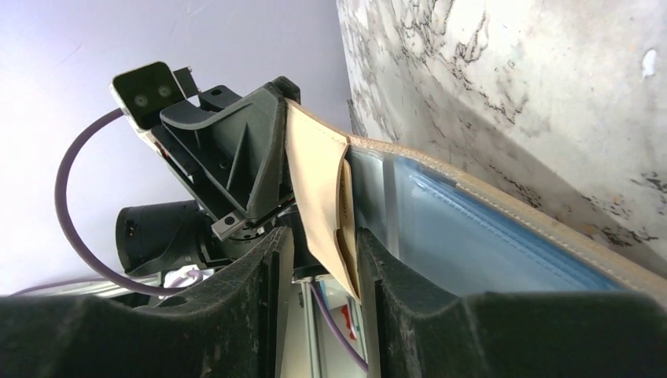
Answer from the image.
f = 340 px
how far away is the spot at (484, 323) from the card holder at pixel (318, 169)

12.6 cm.

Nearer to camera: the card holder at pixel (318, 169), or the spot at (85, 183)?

The card holder at pixel (318, 169).

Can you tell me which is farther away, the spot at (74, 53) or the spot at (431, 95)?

The spot at (74, 53).

